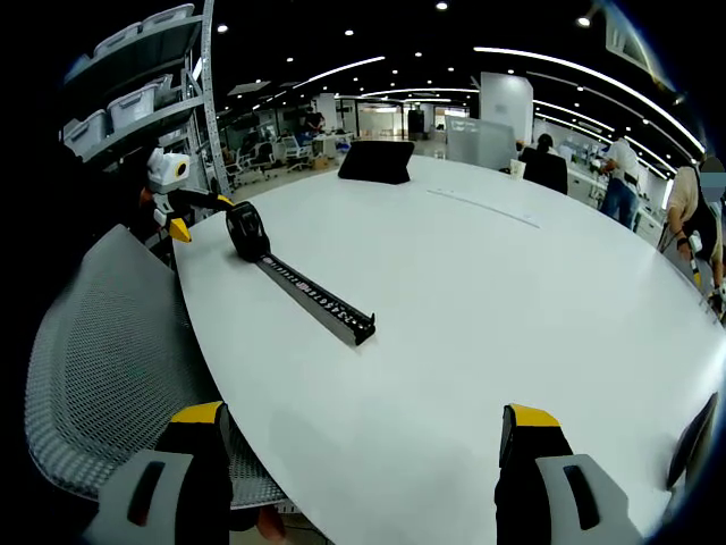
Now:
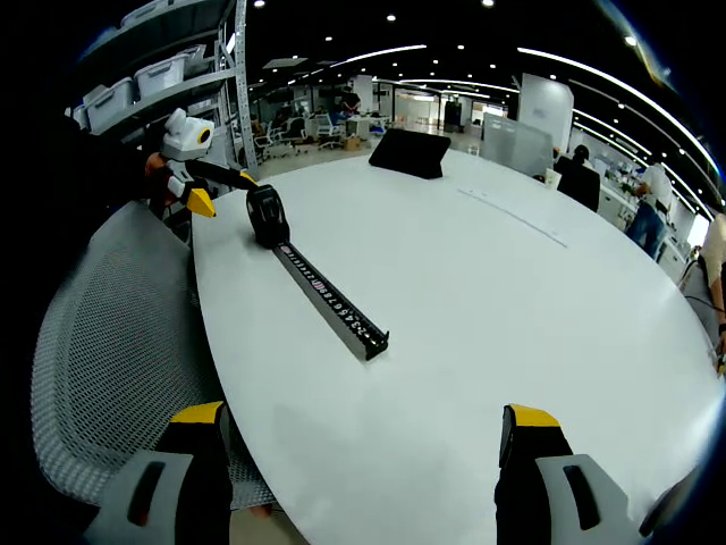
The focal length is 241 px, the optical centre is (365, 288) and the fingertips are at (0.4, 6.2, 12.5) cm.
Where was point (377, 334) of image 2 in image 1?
[363, 319]
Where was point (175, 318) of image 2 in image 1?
[167, 331]
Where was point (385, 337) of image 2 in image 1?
[371, 321]
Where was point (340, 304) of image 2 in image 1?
[325, 299]
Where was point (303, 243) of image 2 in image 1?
[283, 253]
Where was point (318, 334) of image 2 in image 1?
[305, 329]
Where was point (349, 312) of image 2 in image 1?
[335, 305]
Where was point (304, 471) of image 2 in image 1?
[305, 470]
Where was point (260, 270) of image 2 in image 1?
[244, 282]
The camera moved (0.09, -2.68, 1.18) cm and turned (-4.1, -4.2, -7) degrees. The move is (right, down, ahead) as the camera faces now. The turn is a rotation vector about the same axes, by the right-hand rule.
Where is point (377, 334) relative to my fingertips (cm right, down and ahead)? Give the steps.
Same point in image 1: (363, 319)
Lens distortion: small
Without the rotation = (363, 319) rotated by (4.1, 4.2, 7) degrees = (378, 302)
Disparity in y = 302 - 334 = -32 px
Pixels from centre = 302 - 288 = 14 px
Depth = (focal length * move down - pixels from centre * move ahead) / disparity = (241 * (-2.68) - 14 * 1.18) / (-32) = (-645.88 - 16.52) / (-32) = -662.4 / (-32) = 20.7 cm
Right of the camera: about 1.1 cm
Down from the camera: about 4.1 cm
Offset = (right, down, depth) - fingertips = (1.1, 4.1, 20.7) - (0.4, 6.2, 12.5) = (0.7, -2.1, 8.2) cm
Between the fingers? no
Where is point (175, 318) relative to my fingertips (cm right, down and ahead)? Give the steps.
Same point in image 1: (167, 331)
Lens distortion: significant, but it mostly cancels in the depth
Without the rotation = (167, 331) rotated by (4.1, 4.2, 7) degrees = (194, 290)
Disparity in y = 290 - 318 = -28 px
Pixels from centre = 290 - 288 = 2 px
Depth = (focal length * move down - pixels from centre * move ahead) / disparity = (241 * (-2.68) - 2 * 1.18) / (-28) = (-645.88 - 2.36) / (-28) = -648.24 / (-28) = 23.2 cm
Right of the camera: about -24.0 cm
Down from the camera: about 3.8 cm
Offset = (right, down, depth) - fingertips = (-24.0, 3.8, 23.2) - (0.4, 6.2, 12.5) = (-24.4, -2.4, 10.7) cm
Between the fingers? no
